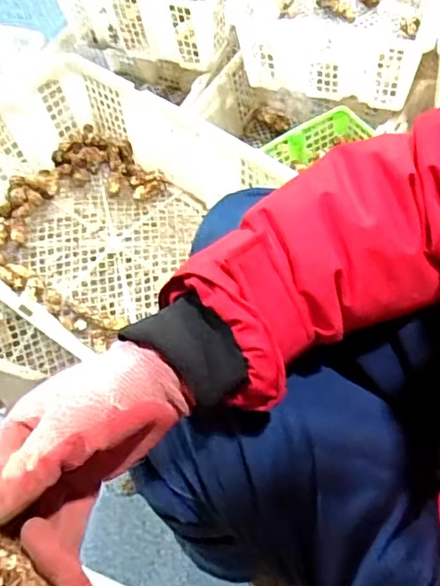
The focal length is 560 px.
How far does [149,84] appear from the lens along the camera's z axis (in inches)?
51.60

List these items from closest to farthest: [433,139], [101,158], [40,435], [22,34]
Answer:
[40,435] → [433,139] → [101,158] → [22,34]

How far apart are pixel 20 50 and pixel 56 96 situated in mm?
366

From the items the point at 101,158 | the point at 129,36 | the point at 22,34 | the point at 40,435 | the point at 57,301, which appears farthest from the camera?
the point at 22,34

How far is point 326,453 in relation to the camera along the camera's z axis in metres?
0.376

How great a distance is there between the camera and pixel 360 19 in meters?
1.072

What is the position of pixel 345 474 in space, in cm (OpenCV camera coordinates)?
(8.3, 11.8, 37.1)

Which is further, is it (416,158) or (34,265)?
(34,265)

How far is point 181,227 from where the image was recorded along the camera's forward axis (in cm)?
88.3

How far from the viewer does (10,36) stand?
3.942 feet

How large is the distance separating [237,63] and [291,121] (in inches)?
6.95

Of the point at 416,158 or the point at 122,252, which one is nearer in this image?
the point at 416,158

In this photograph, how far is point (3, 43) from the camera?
1210mm

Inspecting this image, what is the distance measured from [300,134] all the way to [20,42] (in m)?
0.686

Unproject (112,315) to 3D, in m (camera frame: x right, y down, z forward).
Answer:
(-0.148, 0.030, 0.810)

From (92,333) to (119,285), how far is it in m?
0.081

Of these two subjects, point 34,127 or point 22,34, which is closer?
point 34,127

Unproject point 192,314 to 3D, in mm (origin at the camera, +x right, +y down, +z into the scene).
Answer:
(-15, 12, 335)

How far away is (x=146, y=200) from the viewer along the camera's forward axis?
35.73 inches

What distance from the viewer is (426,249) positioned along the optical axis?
356 millimetres

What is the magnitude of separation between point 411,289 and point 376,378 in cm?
10.4

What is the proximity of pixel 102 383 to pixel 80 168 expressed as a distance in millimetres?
678

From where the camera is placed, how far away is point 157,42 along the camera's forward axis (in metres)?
1.083
